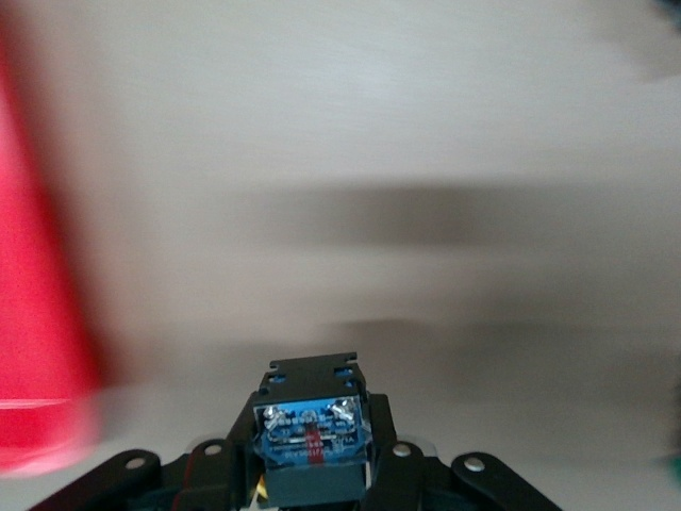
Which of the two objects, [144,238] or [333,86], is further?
[144,238]

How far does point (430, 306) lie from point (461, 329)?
2.0 centimetres

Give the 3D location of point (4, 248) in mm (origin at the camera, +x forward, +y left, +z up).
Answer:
(197, 163, 6)

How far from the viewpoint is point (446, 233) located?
0.633 ft

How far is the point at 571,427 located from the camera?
21.3 cm

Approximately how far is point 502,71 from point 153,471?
188 mm

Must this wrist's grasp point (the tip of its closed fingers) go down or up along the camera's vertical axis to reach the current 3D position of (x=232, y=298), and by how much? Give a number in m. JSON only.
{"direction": "up", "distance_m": 0.042}

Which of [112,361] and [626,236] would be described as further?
[112,361]

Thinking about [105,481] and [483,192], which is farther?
[483,192]

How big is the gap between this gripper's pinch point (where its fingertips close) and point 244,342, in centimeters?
7.4

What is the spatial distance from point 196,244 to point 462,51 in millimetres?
151

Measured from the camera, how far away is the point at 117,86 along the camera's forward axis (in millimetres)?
189

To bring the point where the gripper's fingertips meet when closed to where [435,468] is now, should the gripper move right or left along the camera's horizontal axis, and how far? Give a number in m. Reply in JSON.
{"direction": "right", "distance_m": 0.036}

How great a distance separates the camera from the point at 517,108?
6.85 inches

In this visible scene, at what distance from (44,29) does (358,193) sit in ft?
0.523

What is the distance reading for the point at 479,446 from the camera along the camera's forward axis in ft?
0.733

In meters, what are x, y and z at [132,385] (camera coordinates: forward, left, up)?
(0.238, 0.123, -0.073)

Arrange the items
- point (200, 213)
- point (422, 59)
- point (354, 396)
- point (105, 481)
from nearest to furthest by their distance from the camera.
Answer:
point (105, 481) → point (354, 396) → point (422, 59) → point (200, 213)

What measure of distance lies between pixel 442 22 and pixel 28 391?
28.3 cm

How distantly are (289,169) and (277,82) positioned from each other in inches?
1.51

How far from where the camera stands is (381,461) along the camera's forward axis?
0.366 feet

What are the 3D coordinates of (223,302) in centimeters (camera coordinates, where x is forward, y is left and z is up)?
(21.6, 6.3, -2.2)

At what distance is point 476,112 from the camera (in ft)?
0.578

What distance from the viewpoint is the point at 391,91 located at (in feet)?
0.582

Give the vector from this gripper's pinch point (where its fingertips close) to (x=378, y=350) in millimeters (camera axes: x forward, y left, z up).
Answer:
(50, -28, 15)

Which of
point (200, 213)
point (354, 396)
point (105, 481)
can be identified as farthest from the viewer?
point (200, 213)

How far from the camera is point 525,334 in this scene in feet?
0.667
